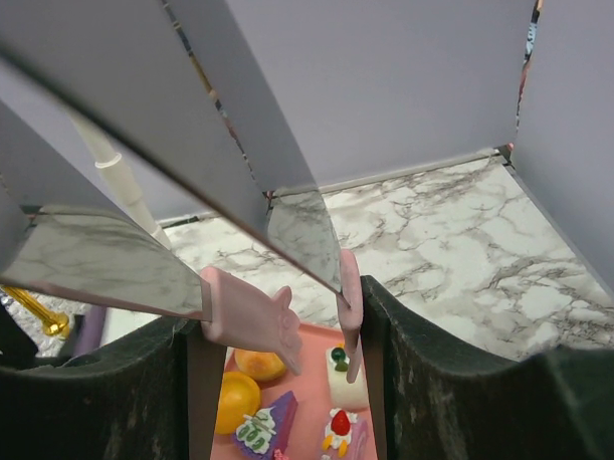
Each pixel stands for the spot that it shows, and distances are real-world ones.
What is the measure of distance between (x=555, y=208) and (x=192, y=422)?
0.606 m

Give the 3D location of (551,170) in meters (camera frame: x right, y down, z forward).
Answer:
(0.354, -0.087, 0.561)

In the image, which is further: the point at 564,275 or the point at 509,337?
the point at 564,275

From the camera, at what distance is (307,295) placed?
0.510 meters

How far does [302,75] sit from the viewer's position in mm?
544

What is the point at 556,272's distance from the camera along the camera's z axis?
0.465 m

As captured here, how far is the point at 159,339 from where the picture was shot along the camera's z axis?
3.41 inches

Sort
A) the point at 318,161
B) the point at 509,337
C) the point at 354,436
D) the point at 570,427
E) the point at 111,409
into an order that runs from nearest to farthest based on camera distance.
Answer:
the point at 570,427 → the point at 111,409 → the point at 354,436 → the point at 509,337 → the point at 318,161

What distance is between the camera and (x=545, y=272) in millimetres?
467

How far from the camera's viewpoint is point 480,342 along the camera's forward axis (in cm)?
42.2

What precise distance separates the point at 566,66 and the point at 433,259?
0.957 feet

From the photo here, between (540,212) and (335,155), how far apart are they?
1.020 ft

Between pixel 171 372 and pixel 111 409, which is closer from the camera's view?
pixel 111 409

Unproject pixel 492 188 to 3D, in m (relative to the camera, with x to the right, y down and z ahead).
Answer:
(0.279, -0.063, 0.585)

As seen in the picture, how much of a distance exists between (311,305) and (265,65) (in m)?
0.324

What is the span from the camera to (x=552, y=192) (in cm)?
56.3

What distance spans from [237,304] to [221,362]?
24 mm

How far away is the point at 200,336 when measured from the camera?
9.7 centimetres

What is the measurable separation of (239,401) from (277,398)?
0.048 metres

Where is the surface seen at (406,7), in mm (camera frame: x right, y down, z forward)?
(127, -284, 499)

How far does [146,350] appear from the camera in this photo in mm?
80

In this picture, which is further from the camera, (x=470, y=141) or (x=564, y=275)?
(x=470, y=141)

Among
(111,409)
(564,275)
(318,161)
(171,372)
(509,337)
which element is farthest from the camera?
(318,161)
